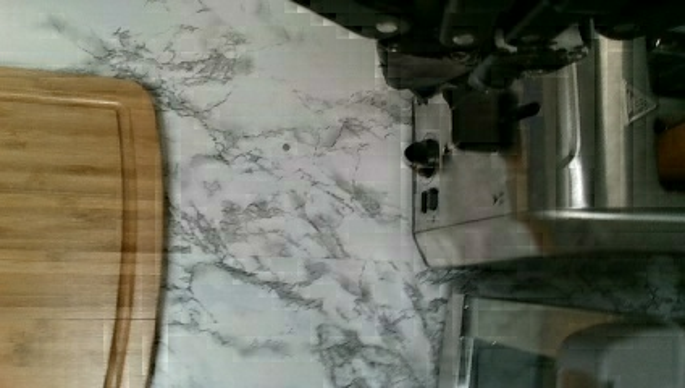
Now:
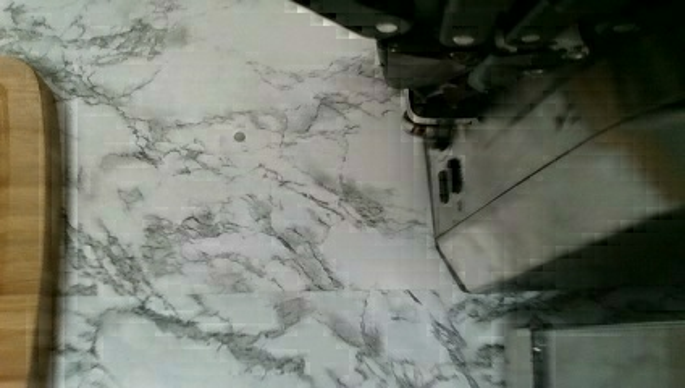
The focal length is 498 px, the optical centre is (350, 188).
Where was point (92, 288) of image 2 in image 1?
[188, 248]
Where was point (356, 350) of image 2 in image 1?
[355, 297]
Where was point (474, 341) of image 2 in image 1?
[428, 296]
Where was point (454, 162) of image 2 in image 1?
[434, 190]
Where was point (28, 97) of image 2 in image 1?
[145, 113]
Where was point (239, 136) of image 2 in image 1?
[286, 147]
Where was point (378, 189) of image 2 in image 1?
[378, 192]
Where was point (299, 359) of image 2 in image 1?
[319, 300]
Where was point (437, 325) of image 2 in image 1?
[406, 285]
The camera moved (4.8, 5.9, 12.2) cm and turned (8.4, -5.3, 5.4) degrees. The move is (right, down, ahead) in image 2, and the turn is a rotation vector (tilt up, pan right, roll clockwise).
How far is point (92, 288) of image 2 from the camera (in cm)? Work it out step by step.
Same point in image 1: (188, 248)
Lens distortion: small
Without the rotation = (188, 248) rotated by (-8.4, 5.3, -5.4) degrees = (243, 335)
Disparity in x = 243 − 92 = 151 px
Pixels from centre = 243 − 350 = -107 px
Depth = (focal length × move right − pixels from centre × move ahead) ÷ disparity = (498 × 4.8 − (-107) × 12.2) ÷ 151 = (2390.4 − (-1305.4)) ÷ 151 = 3695.8 ÷ 151 = 24.5 cm
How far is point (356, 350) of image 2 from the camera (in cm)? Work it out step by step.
Same point in image 1: (355, 297)
Lens distortion: small
Without the rotation = (355, 297) rotated by (-8.4, 5.3, -5.4) degrees = (417, 374)
Disparity in x = 417 − 356 = 61 px
Pixels from centre = 417 − 350 = 67 px
Depth = (focal length × move right − pixels from centre × move ahead) ÷ disparity = (498 × 4.8 − 67 × 12.2) ÷ 61 = (2390.4 − 817.4) ÷ 61 = 1573 ÷ 61 = 25.8 cm
